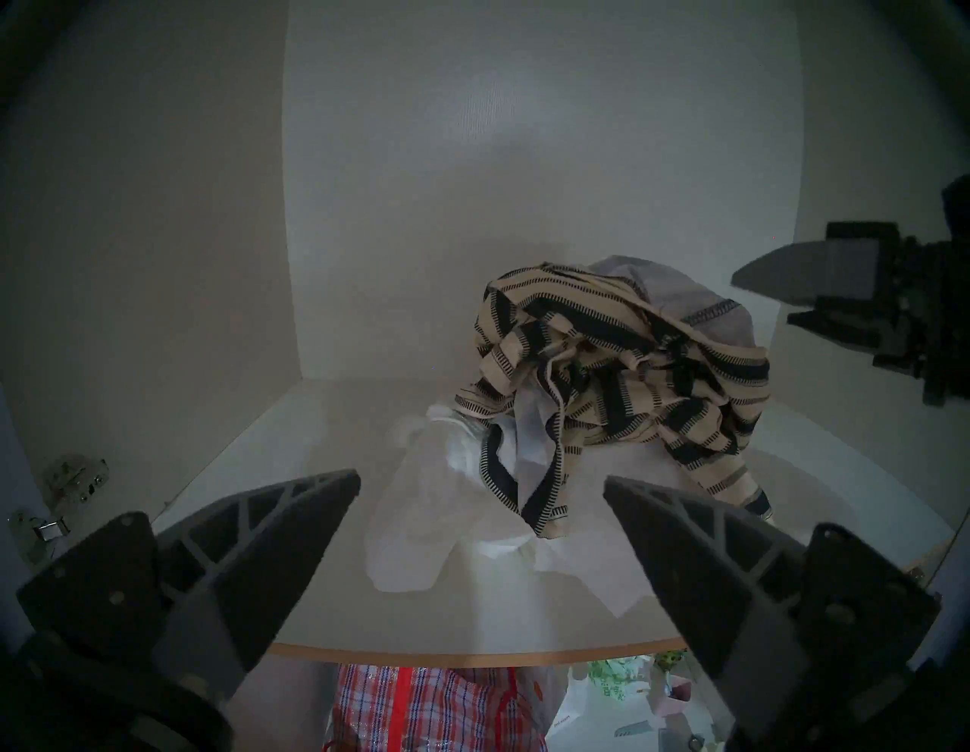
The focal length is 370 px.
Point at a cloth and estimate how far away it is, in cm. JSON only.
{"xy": [577, 351], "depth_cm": 24.4}
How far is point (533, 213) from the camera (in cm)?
61.4
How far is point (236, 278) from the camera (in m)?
0.465
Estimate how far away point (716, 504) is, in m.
0.078
